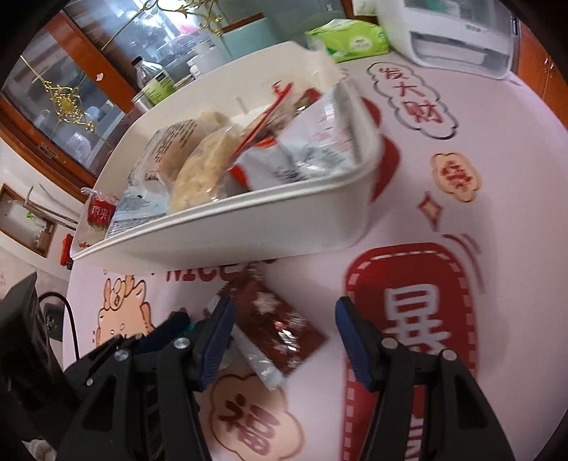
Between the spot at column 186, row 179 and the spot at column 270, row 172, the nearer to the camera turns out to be the spot at column 270, row 172.
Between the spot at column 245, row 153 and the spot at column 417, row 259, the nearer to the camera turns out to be the spot at column 245, row 153.
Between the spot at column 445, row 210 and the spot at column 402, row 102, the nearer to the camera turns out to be the spot at column 445, row 210.
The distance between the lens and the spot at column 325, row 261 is 154 mm.
